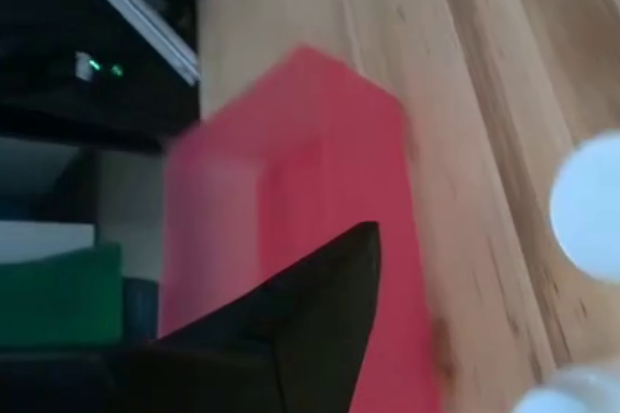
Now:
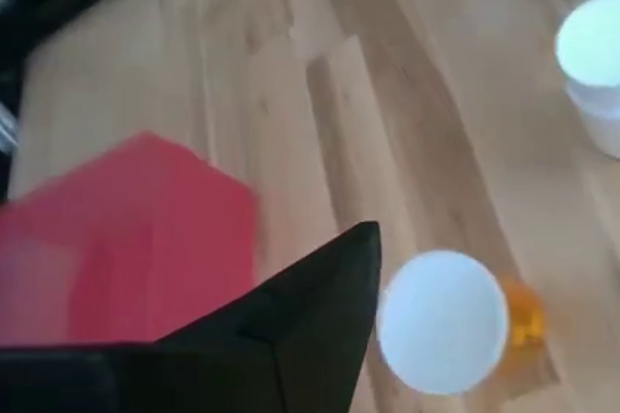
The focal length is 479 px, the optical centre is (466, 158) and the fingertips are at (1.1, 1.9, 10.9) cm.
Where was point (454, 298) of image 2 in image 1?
out of view
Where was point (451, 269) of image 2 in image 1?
out of view
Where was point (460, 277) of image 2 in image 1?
out of view
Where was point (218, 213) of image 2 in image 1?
[371, 119]
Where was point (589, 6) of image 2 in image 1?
out of view
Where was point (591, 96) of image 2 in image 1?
out of view
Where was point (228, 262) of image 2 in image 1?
[384, 168]
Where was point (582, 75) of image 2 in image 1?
out of view
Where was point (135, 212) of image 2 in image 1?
[301, 122]
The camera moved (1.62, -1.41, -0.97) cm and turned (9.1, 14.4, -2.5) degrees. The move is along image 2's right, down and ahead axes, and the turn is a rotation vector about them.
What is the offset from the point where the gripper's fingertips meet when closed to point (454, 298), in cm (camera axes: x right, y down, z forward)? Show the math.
In image 1: out of view, so can't triangulate
Estimated depth ≈ 15.6 cm
Right of the camera = (x - centre x) × depth / focal length = (454 - 466) × 15.6 / 479 = -0.4 cm
Down from the camera = (y - centre y) × depth / focal length = (298 - 158) × 15.6 / 479 = 4.6 cm
From the fingertips = (right, down, depth) - fingertips = (-0.4, 4.6, 15.6) - (1.1, 1.9, 10.9) = (-1.5, 2.7, 4.7) cm
Between the fingers? no
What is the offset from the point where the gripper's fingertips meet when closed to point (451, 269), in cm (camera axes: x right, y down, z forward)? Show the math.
In image 1: out of view, so can't triangulate
Estimated depth ≈ 16.0 cm
Right of the camera = (x - centre x) × depth / focal length = (451 - 466) × 16.0 / 479 = -0.5 cm
Down from the camera = (y - centre y) × depth / focal length = (269 - 158) × 16.0 / 479 = 3.7 cm
From the fingertips = (right, down, depth) - fingertips = (-0.5, 3.7, 16.0) - (1.1, 1.9, 10.9) = (-1.6, 1.8, 5.1) cm
Between the fingers? no
